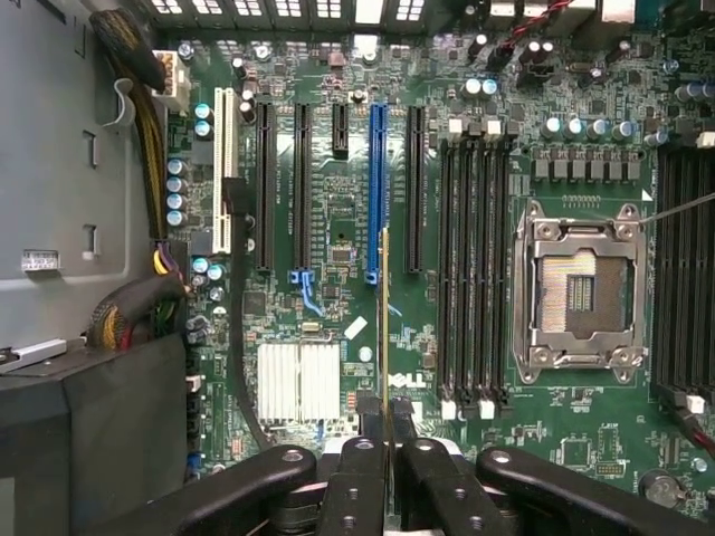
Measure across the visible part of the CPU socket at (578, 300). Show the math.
Physical size ≈ 8.2 cm
Edges: (578, 220), (579, 367)
Size in pixels = √((579 − 578)² + (367 − 220)²) = 147 px
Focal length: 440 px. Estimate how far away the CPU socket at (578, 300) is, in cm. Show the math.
Distance from the camera = focal length × physical size ÷ size in pixels = 440 × 8.2 ÷ 147 = 24.5 cm
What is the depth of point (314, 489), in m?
0.095
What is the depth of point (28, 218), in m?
0.145
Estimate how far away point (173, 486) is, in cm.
20.3
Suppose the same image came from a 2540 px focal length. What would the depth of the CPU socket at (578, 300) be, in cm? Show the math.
Distance from the camera = focal length × physical size ÷ size in pixels = 2540 × 8.2 ÷ 147 = 141.7 cm
